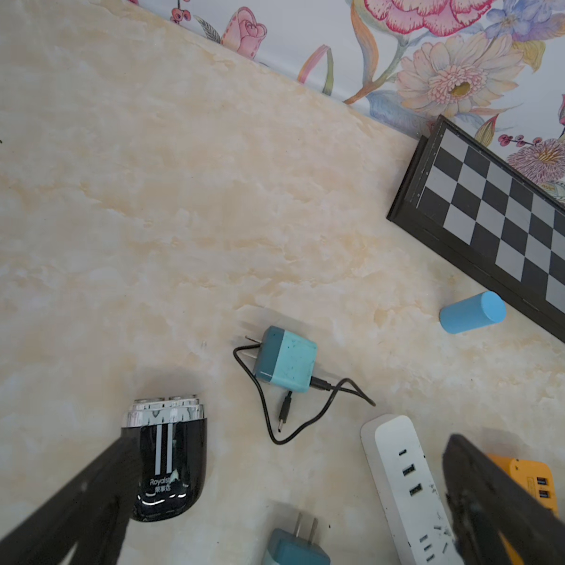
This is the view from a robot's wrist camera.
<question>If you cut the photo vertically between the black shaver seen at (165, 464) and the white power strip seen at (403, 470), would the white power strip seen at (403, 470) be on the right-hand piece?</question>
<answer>yes</answer>
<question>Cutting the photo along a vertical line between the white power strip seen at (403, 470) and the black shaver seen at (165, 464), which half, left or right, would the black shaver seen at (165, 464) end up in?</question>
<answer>left</answer>
